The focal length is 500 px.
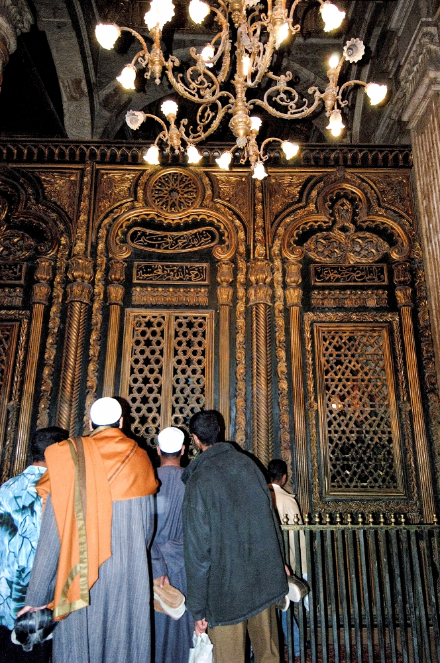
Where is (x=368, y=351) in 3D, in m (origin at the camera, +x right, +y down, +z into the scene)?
(1.78, 0.24, 5.96)

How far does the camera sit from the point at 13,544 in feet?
9.30

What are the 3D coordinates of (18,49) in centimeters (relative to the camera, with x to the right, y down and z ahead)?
(-312, -436, 771)

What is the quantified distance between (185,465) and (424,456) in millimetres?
2626

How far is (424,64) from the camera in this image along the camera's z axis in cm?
566

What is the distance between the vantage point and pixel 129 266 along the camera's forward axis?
6.30 meters

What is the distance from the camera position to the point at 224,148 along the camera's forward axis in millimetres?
6461

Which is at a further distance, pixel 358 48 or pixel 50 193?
pixel 50 193

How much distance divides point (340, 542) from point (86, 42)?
8.75 meters

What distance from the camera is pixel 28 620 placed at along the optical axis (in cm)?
250

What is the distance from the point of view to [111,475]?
2.73m

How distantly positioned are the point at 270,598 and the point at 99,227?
4873mm

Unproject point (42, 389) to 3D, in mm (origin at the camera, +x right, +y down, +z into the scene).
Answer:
(-2004, 655, 5637)

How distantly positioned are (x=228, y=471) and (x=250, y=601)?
70cm

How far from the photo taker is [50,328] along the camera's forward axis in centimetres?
589

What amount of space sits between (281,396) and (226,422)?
693 millimetres

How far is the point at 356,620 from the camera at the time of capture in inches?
152

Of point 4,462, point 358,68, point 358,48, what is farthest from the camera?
point 358,68

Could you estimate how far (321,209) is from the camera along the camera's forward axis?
6395mm

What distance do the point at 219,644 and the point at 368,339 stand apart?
401 cm

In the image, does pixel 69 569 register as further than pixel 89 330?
No

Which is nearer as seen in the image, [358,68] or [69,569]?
[69,569]

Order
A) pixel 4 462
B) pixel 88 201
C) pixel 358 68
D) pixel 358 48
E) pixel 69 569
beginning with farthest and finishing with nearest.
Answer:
pixel 358 68 > pixel 88 201 > pixel 4 462 > pixel 358 48 > pixel 69 569
